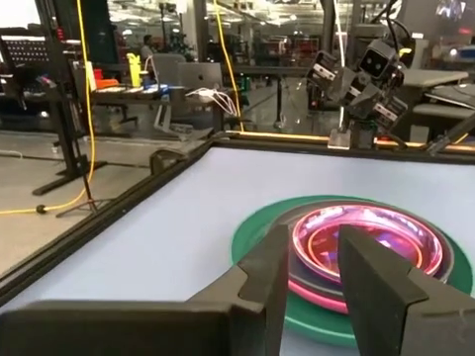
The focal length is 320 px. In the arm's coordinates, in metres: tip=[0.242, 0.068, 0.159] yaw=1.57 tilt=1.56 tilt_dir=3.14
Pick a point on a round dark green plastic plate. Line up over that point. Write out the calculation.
Round dark green plastic plate: pixel (317, 322)
Where the gripper would land: below the image
Gap right in the image ~ 0.022 m
Gap up in the image ~ 0.103 m
Image right, in the arm's axes = (cos(yaw), sin(yaw)) = (cos(1.57), sin(1.57)) = (0.001, 1.000)
Image up, in the arm's axes = (-sin(yaw), cos(yaw)) = (-1.000, 0.001)
Move = gap right * image right + gap up * image up = 0.022 * (0.001, 1.000) + 0.103 * (-1.000, 0.001) = (-0.103, 0.022) m
New position = tip + move = (0.242, 0.068) + (-0.103, 0.022) = (0.139, 0.090) m
Distance to move = sqrt((-0.103)**2 + 0.022**2) = 0.105 m
Already lined up (within 0.02 m)? 0.105 >= 0.02, so no
